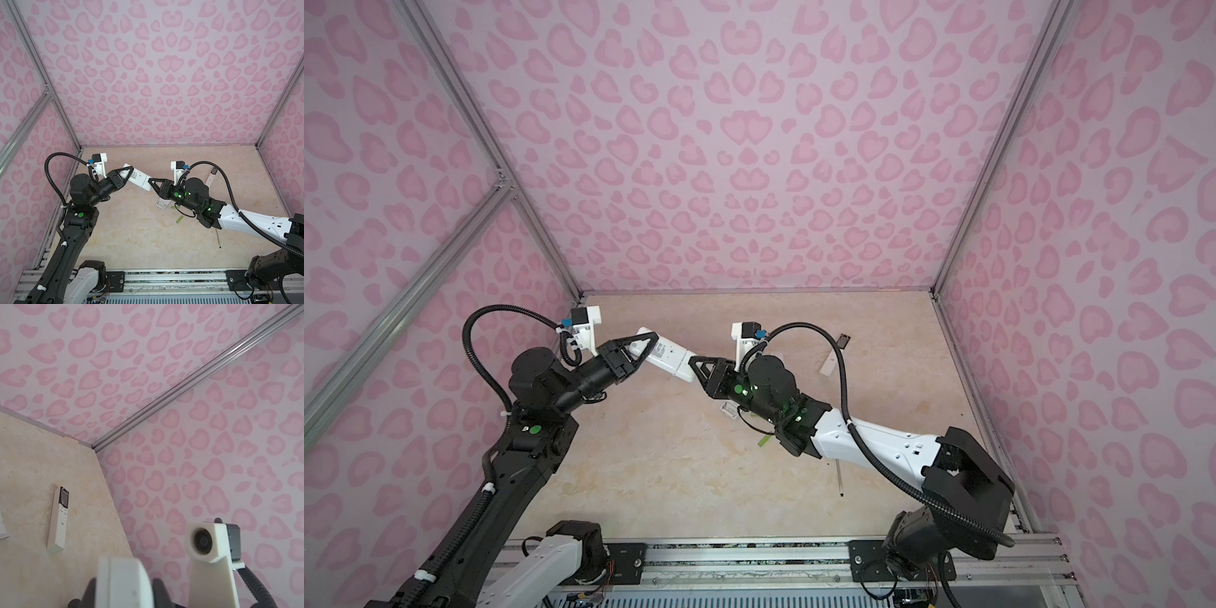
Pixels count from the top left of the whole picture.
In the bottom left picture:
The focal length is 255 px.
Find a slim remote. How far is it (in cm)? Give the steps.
Pixel: (57, 519)
Edges: (55, 552), (63, 488)
Apparent size = sqrt((63 - 55)^2 + (552 - 488)^2) = 64 px
Physical size: about 15.1 cm
Depth = focal length * physical size / apparent size = 255 * 15.1 / 64 = 60.2 cm
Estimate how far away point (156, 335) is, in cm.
69.4
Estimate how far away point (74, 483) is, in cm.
74.6
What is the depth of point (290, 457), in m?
0.767
